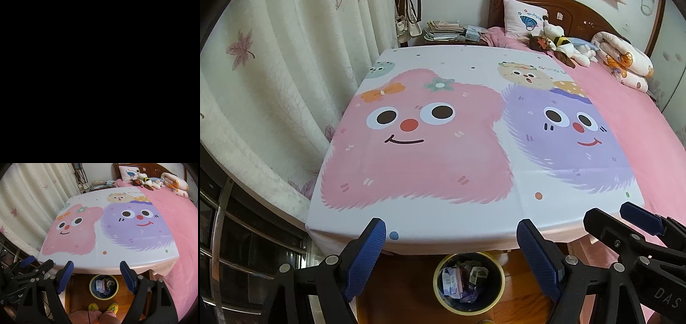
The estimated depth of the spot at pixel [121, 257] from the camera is 23.0cm.
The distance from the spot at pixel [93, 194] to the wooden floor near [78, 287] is 102.1cm.
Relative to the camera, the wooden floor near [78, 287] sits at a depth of 77.2cm.
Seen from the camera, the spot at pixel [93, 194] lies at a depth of 56.2cm.
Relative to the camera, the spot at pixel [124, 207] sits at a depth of 36.1cm.
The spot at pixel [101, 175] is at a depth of 111.3cm.
